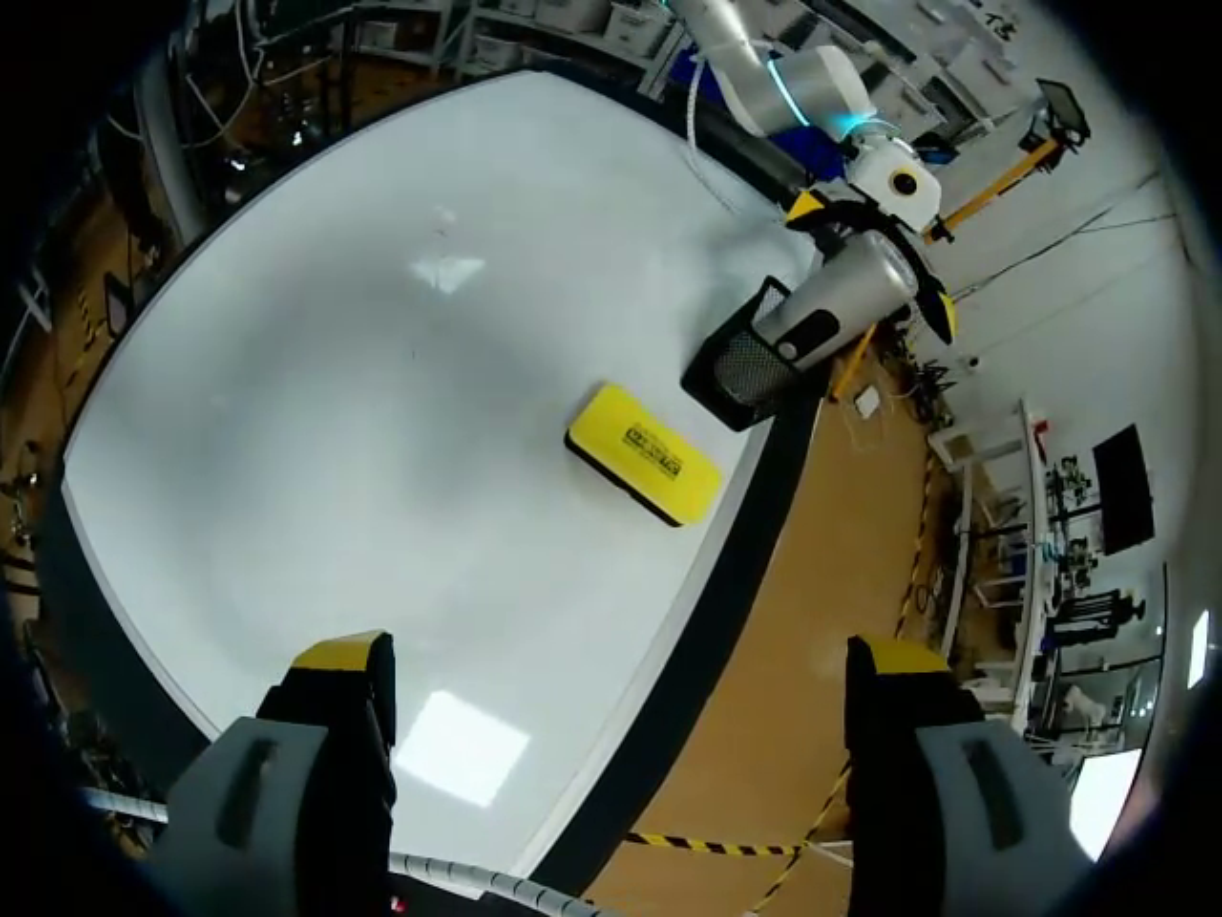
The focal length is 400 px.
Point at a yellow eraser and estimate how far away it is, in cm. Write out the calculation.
Location: (642, 457)
Endpoints: (584, 409), (710, 507)
Apparent size = sqrt((710 - 584)**2 + (507 - 409)**2) = 160 px
Actual size ~ 11.1 cm
Depth = focal length * actual size / apparent size = 400 * 11.1 / 160 = 27.8 cm
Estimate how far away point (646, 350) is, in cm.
32.8
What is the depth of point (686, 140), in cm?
47.6
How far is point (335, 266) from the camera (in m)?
0.244
